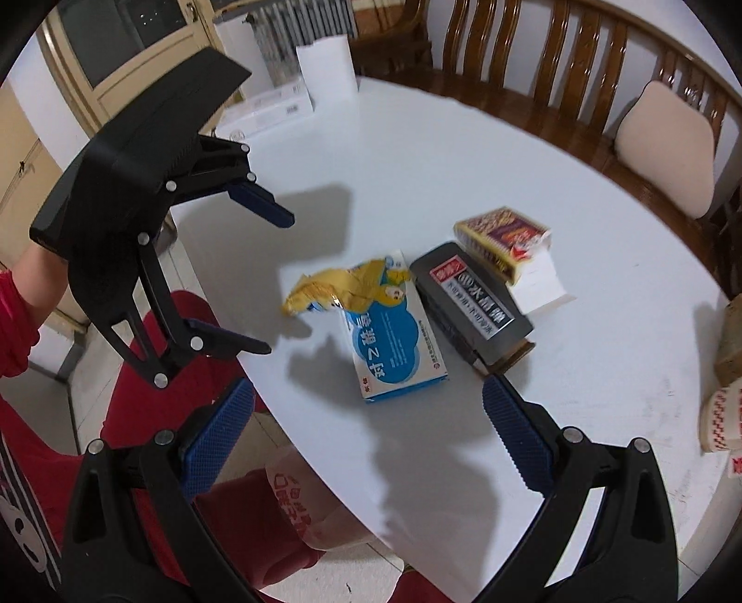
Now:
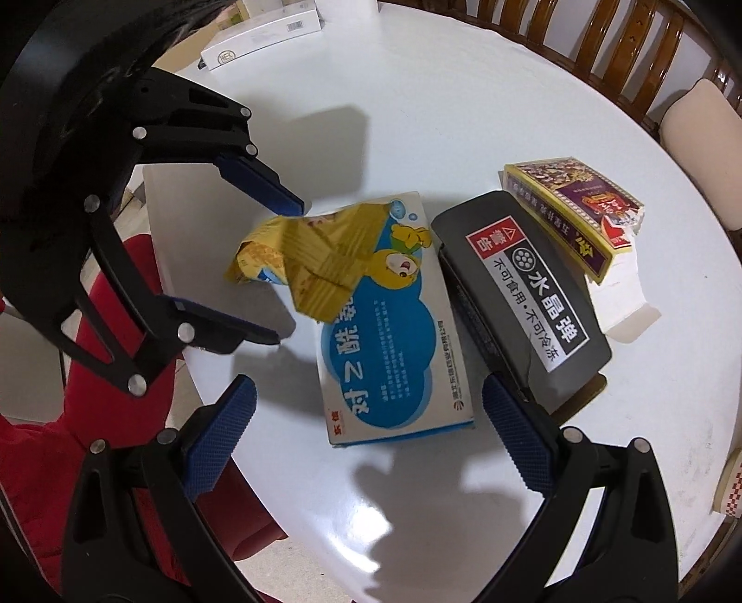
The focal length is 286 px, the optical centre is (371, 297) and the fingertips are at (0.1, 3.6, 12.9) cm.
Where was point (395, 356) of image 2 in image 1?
[396, 342]
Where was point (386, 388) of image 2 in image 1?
[393, 360]
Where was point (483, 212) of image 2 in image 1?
[440, 256]
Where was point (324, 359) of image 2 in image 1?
[355, 349]
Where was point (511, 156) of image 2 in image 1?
[463, 213]
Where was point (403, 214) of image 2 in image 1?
[392, 264]
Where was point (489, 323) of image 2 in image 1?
[448, 318]
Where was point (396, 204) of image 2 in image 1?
[388, 258]
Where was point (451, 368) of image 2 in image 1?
[429, 345]
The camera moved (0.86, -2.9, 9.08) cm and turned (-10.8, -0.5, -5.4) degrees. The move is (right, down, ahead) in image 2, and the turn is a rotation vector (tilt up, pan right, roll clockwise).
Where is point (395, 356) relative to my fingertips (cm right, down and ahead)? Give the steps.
Match in image 1: (396, 342)
Lens distortion: small
Corrected for the turn = (396, 342) rotated by (10.8, 0.5, 5.4) degrees = (396, 290)
Disparity in y = 290 - 356 = -66 px
Pixels from centre = 290 - 297 = -7 px
Depth = (focal length · move down - pixels from centre · move ahead) / disparity = (286 · (-2.9) - (-7) · 9.08) / (-66) = (-829.4 - (-63.56)) / (-66) = -765.84 / (-66) = 11.6 cm
Right of the camera = (x - centre x) · depth / focal length = (395 - 371) · 11.6 / 286 = 1.0 cm
Down from the camera = (y - centre y) · depth / focal length = (356 - 297) · 11.6 / 286 = 2.4 cm
Offset = (right, down, depth) - fingertips = (1.0, 2.4, 11.6) - (0.1, 3.6, 12.9) = (0.9, -1.2, -1.3) cm
Between the fingers? maybe
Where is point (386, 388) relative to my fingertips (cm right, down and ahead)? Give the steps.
Match in image 1: (393, 360)
Lens distortion: small
Corrected for the turn = (393, 360) rotated by (10.8, 0.5, 5.4) degrees = (392, 307)
Disparity in y = 307 - 388 = -81 px
Pixels from centre = 307 - 297 = 10 px
Depth = (focal length · move down - pixels from centre · move ahead) / disparity = (286 · (-2.9) - 10 · 9.08) / (-81) = (-829.4 - 90.8) / (-81) = -920.2 / (-81) = 11.4 cm
Right of the camera = (x - centre x) · depth / focal length = (386 - 371) · 11.4 / 286 = 0.6 cm
Down from the camera = (y - centre y) · depth / focal length = (388 - 297) · 11.4 / 286 = 3.6 cm
Offset = (right, down, depth) - fingertips = (0.6, 3.6, 11.4) - (0.1, 3.6, 12.9) = (0.5, 0.0, -1.5) cm
Between the fingers? yes
